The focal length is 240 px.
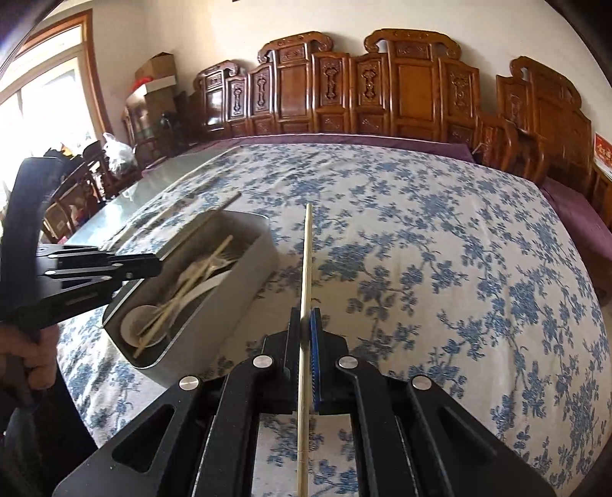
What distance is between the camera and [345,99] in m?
1.06

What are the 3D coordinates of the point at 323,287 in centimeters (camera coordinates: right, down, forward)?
(2.0, 3.1, 24.7)

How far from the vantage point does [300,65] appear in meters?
1.06

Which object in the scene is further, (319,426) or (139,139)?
(139,139)

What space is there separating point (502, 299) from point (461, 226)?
13.5 centimetres

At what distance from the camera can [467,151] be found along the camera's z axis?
31.58 inches

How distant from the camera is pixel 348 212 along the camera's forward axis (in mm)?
344

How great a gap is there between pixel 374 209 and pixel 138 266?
1.016 feet

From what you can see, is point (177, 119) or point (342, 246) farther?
point (177, 119)

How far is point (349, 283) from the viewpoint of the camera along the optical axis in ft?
0.81

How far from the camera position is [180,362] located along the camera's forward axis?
15.9 centimetres

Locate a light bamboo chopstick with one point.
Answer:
(306, 260)

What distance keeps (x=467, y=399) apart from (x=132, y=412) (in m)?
0.31

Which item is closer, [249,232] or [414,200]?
[249,232]

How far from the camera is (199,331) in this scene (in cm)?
17.7

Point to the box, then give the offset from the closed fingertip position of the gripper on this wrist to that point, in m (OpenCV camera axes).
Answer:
[245,283], offset (-0.059, -0.012, 0.098)

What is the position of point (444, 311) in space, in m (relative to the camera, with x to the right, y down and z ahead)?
(0.138, 0.052, 0.200)

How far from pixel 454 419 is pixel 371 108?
132.9 cm

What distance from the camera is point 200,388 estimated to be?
0.06 metres
